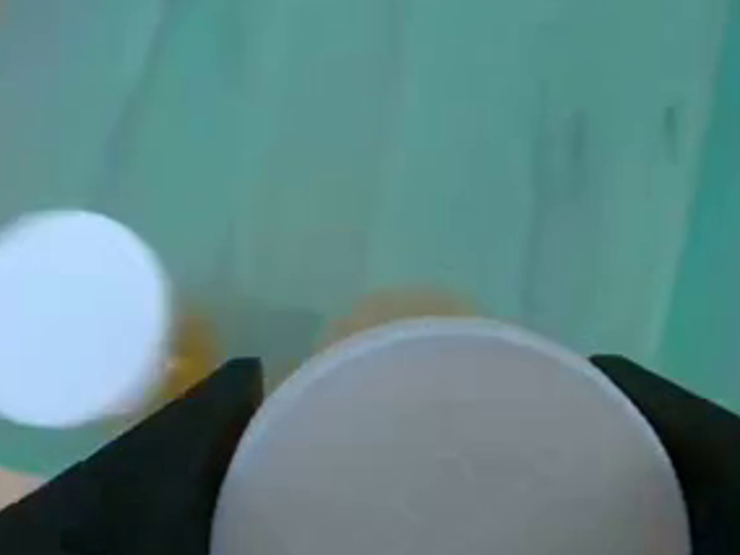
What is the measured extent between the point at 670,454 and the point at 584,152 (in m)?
0.178

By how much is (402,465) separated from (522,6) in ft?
0.708

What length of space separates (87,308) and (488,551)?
118 millimetres

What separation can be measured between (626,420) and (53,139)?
8.65 inches

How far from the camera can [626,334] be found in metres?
0.234

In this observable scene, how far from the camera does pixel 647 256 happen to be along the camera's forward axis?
0.240 meters

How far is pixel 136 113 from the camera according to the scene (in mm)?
254

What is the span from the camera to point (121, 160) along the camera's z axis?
0.251 meters

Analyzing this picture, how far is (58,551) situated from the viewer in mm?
61

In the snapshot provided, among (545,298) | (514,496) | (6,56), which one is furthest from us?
(6,56)

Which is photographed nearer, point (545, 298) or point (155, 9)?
point (545, 298)

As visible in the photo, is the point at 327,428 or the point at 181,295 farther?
the point at 181,295

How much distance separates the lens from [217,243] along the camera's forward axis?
0.244 metres

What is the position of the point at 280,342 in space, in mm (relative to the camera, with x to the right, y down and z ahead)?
(-25, 18, 236)

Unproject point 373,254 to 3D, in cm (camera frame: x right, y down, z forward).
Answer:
(0.1, -0.7, 24.2)

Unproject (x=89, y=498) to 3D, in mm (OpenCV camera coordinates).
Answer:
(-23, 18, 69)

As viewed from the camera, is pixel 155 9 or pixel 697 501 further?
pixel 155 9

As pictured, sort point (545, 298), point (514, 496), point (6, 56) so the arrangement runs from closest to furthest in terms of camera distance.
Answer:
point (514, 496) < point (545, 298) < point (6, 56)

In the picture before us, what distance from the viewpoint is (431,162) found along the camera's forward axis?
0.248 meters

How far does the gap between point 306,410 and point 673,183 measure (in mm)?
197

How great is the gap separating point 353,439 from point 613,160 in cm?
19.3

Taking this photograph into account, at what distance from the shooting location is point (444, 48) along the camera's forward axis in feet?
0.845

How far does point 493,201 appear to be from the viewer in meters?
0.245
